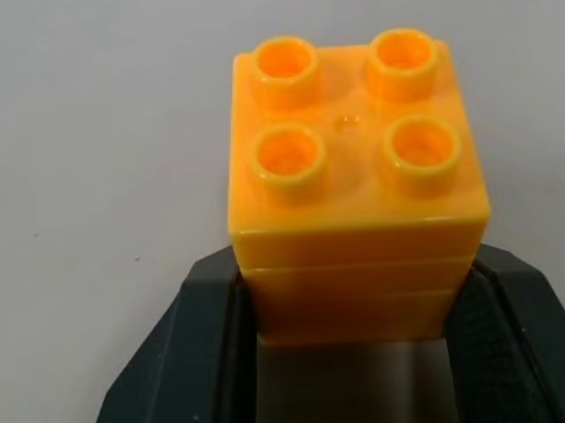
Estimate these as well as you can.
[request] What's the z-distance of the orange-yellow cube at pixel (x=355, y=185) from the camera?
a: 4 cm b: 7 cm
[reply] b
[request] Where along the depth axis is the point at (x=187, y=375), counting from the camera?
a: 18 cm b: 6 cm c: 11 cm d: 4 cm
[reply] b
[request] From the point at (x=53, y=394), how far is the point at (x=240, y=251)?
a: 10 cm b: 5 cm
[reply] b
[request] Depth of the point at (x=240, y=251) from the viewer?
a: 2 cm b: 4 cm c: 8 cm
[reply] c
